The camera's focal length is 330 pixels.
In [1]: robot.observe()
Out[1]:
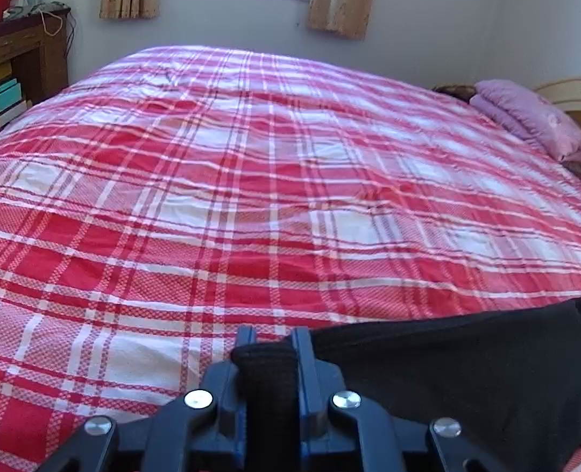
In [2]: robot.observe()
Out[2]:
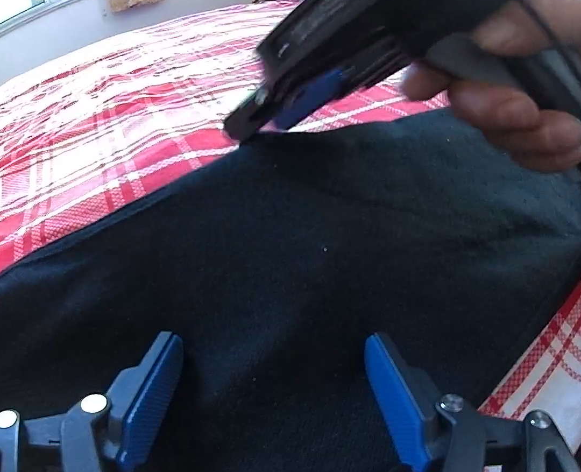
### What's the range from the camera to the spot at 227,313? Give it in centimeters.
12.0

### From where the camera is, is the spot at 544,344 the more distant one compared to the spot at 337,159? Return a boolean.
false

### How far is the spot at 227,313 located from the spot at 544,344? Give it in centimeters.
15.2

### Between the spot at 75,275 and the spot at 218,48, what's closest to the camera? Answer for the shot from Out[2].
spot at 75,275

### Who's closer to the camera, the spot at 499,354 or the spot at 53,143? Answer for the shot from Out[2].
spot at 499,354

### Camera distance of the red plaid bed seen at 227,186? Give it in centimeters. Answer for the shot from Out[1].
34.0

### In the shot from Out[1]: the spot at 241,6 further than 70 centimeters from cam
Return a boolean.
true

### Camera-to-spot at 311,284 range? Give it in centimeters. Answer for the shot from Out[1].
25.5

